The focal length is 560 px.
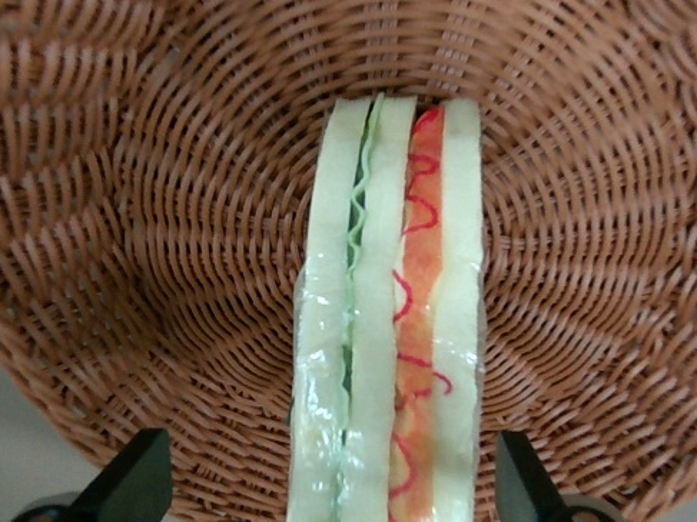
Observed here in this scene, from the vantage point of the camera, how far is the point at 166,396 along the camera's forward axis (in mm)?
244

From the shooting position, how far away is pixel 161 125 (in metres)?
0.202

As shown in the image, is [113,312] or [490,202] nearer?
[490,202]

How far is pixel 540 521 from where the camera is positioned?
11.0 centimetres

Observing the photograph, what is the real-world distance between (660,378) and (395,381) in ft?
0.440

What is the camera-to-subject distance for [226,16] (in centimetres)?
18.6

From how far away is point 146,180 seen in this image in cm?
21.3

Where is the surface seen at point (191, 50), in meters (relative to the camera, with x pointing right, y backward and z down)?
(-0.053, -0.192, -0.072)

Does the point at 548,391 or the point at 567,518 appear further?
the point at 548,391

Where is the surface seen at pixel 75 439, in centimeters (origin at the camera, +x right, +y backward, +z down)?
(-10.7, -22.3, 7.0)

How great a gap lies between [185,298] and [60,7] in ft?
0.380

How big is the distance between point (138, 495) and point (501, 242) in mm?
151

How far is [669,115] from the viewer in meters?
0.186

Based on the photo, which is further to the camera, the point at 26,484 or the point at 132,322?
the point at 26,484

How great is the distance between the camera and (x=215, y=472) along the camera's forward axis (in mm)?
245

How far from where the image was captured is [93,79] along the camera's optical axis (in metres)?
0.188

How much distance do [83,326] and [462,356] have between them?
0.153 m

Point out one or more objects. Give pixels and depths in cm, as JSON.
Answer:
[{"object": "basket", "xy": [132, 196], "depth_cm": 22.0}, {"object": "sandwich", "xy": [390, 355], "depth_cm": 14.8}]
